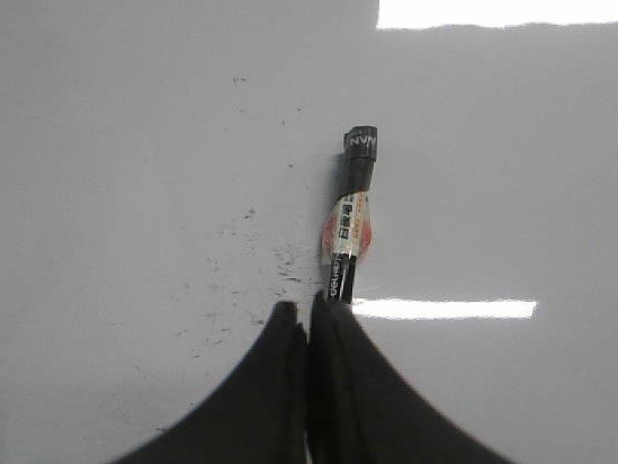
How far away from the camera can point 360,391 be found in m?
0.080

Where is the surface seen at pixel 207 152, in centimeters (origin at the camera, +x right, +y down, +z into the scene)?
(-6.6, -5.2, 35.7)

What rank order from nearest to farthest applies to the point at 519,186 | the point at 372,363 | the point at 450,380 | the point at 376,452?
1. the point at 376,452
2. the point at 372,363
3. the point at 450,380
4. the point at 519,186

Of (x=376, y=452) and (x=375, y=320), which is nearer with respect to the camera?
(x=376, y=452)

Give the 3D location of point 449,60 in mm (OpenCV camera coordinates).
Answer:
(94, -115, 367)

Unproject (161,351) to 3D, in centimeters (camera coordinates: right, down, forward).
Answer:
(-8.8, 7.1, 33.4)

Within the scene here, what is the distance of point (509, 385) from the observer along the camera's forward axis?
329 mm

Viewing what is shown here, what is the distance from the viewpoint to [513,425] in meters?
0.324

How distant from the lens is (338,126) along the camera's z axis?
14.18 inches

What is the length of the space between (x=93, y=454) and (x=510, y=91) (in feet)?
1.113

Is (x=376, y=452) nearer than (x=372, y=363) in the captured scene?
Yes

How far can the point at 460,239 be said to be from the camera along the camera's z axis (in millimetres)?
345

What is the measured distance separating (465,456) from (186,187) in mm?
309

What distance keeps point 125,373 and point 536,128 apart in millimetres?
298

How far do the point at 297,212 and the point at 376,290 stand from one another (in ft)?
0.227

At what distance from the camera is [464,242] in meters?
0.345

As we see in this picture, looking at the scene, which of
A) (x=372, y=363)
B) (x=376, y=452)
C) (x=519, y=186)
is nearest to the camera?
(x=376, y=452)

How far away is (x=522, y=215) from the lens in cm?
34.8

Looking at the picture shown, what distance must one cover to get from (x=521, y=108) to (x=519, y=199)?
62mm

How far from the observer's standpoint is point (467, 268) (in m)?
0.342

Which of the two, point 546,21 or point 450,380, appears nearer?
point 450,380

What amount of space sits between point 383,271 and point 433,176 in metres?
0.071

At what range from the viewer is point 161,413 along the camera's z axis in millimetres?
327
